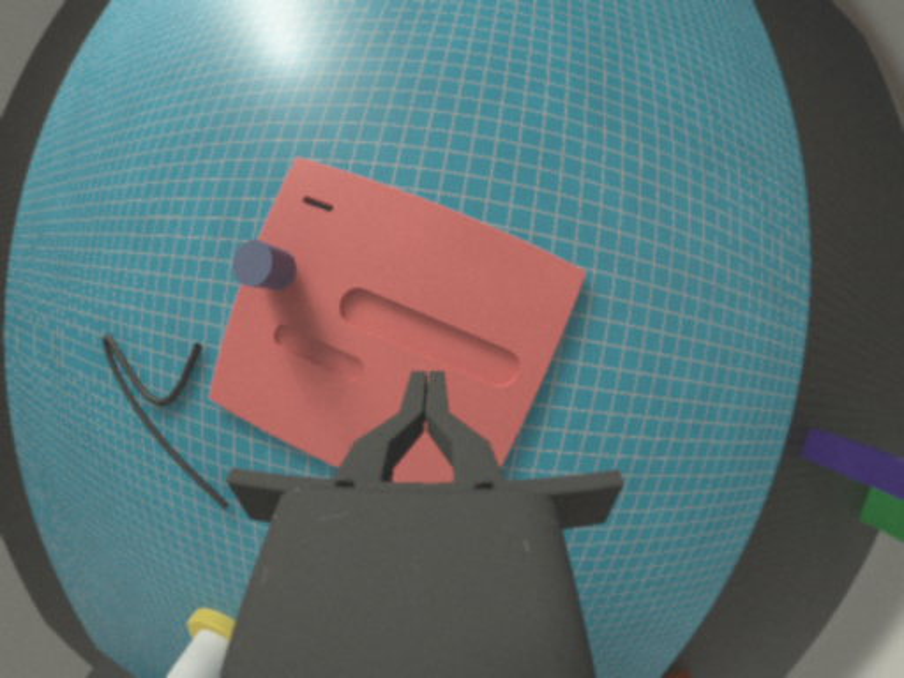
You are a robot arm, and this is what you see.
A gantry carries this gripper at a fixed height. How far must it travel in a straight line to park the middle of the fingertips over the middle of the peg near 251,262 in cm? 12
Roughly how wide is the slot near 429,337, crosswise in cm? 2
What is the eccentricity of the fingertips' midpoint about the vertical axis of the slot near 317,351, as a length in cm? 7
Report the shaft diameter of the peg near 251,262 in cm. 3
